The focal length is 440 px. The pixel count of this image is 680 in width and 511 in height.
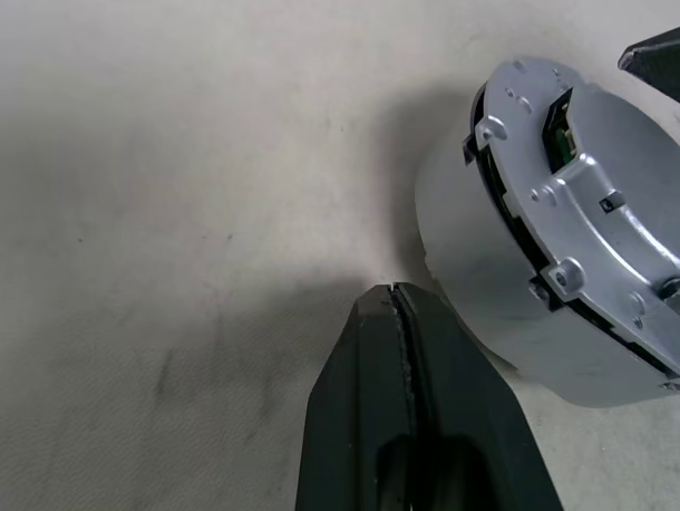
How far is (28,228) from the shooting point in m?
0.090

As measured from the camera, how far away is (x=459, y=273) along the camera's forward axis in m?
0.099

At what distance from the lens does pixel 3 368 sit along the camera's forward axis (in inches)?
3.12

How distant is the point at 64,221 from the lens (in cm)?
9.3

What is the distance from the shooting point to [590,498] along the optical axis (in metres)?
0.105

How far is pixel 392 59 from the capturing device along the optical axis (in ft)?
0.496

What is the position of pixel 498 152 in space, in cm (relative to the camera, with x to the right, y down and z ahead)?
(3.2, -2.1, 8.8)

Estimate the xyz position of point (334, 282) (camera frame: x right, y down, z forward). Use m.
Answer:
(-0.001, 0.007, 0.109)

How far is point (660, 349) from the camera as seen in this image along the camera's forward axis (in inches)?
3.16

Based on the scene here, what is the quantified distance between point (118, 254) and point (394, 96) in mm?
97

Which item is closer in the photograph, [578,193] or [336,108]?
[578,193]

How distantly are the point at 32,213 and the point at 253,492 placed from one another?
0.240 ft

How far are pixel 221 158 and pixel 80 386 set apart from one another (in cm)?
6.0

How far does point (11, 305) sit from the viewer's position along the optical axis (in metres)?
0.084

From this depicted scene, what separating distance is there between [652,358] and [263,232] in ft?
0.287

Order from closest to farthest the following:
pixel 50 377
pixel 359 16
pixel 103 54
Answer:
pixel 50 377, pixel 103 54, pixel 359 16

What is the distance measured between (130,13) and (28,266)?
0.076 metres

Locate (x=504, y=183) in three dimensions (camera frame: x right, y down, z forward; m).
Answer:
(0.032, -0.014, 0.084)

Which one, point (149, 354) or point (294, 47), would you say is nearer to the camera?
point (149, 354)

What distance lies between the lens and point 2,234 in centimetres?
8.8

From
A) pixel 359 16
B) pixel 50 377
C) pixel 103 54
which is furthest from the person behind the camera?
pixel 359 16

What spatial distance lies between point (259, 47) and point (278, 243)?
0.064m

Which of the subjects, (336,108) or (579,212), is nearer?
(579,212)
